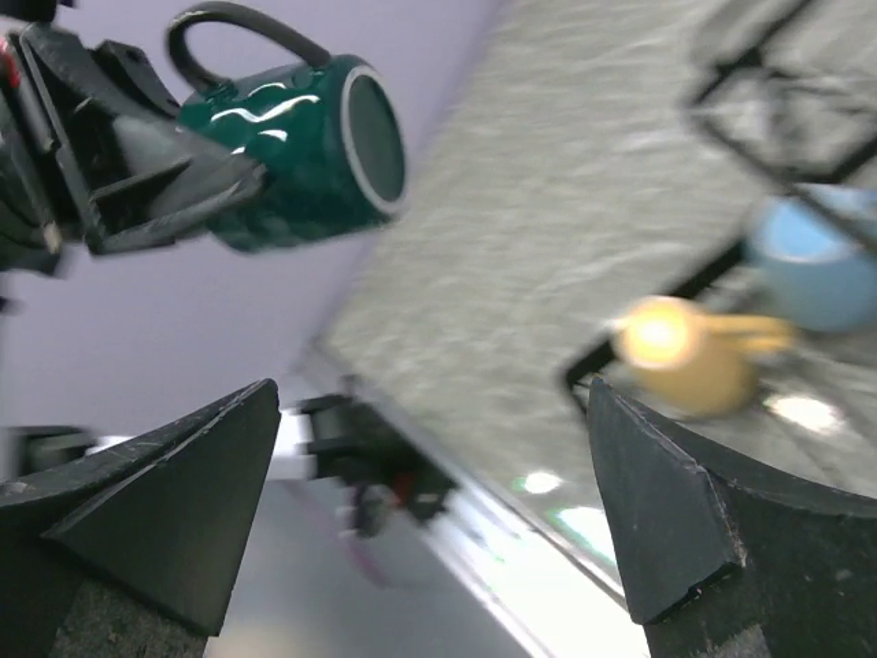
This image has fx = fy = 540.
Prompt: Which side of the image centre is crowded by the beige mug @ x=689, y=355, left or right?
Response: Right.

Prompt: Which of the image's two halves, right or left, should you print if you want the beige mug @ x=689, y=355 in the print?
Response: Right.

